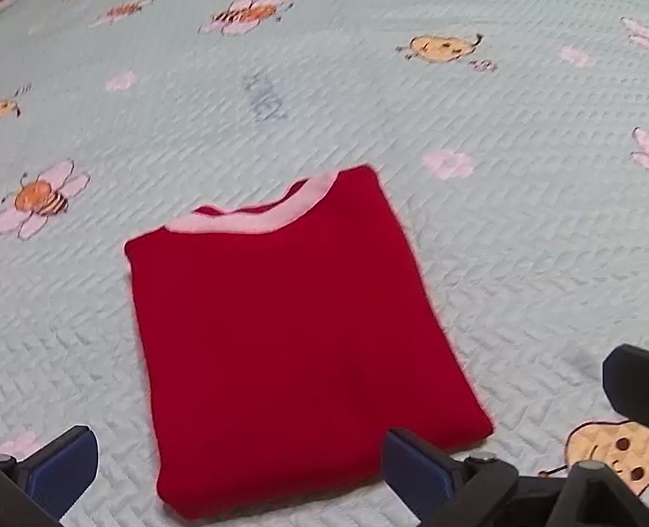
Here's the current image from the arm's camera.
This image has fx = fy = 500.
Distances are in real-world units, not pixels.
Any idea how far point (16,446) is from point (508,54)?
approx 28.7 in

How far back from the lens is point (183,262)?
It's roughly 16.6 in from the lens.

In this photo, does point (508,54) lie less than 17 in from the point the shot was taken from? True or false?
false

Tell me how far into the scene point (68,298) sits, measured from the camera.
About 16.7 in.

Range to point (548,438)?
It's 12.6 in away.

is point (114,40) more distant from the lens than point (16,446)
True or false?
true

